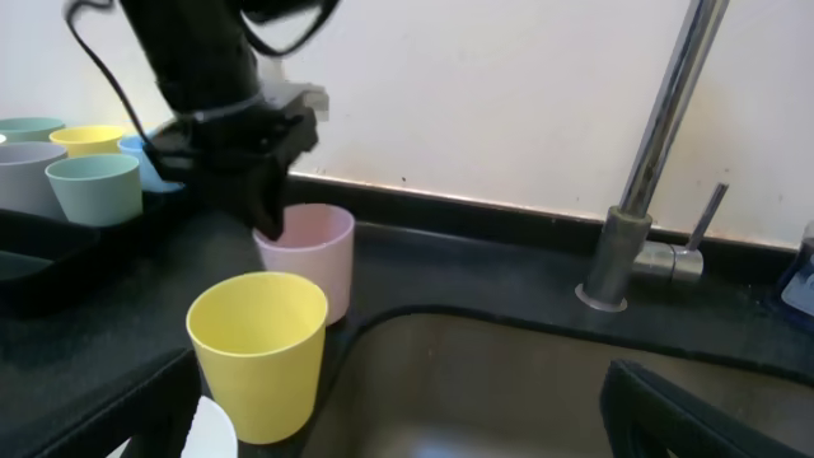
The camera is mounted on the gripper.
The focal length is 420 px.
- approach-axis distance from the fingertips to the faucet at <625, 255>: 252 mm
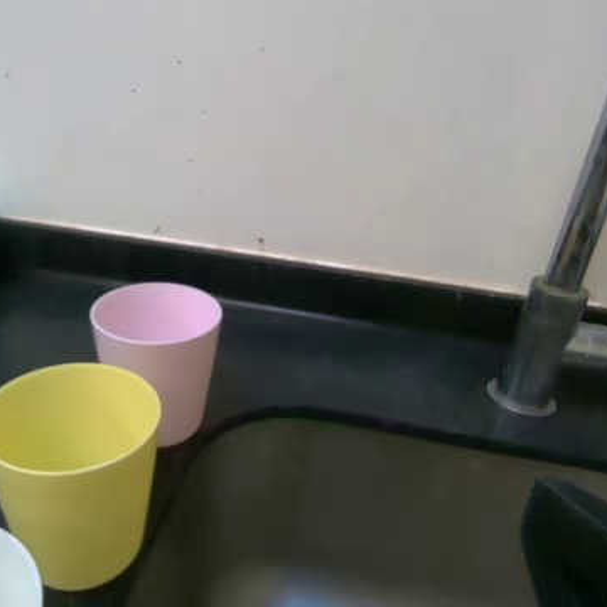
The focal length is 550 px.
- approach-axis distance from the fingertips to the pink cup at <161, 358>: 177 mm
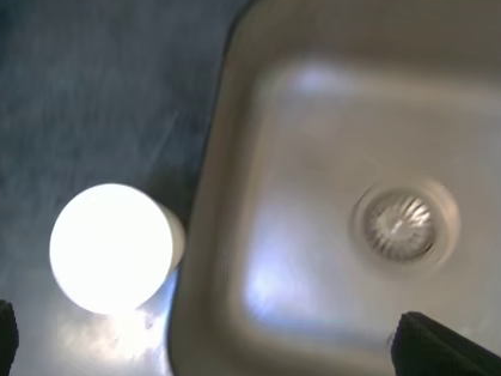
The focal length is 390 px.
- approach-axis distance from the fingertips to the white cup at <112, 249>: 105 mm
